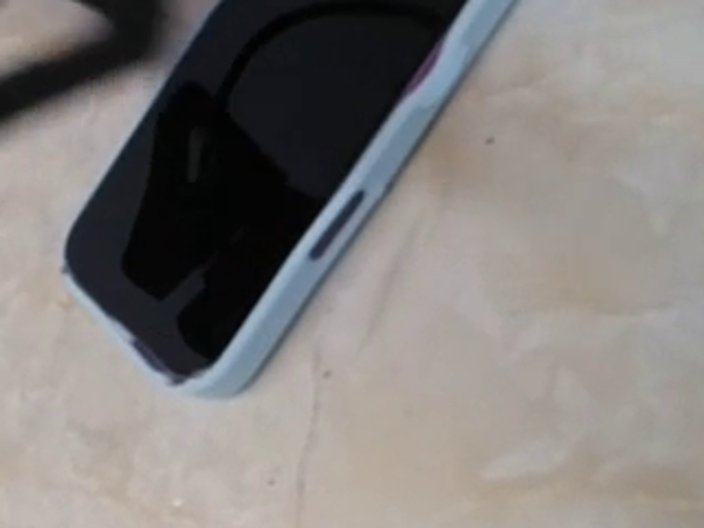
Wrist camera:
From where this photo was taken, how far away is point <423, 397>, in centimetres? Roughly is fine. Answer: 24
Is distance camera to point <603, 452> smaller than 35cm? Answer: Yes.
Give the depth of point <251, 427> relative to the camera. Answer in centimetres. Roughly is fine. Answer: 26
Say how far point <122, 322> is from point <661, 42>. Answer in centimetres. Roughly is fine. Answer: 14
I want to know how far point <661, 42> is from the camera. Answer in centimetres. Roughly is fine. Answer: 24
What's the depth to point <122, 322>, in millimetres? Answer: 270
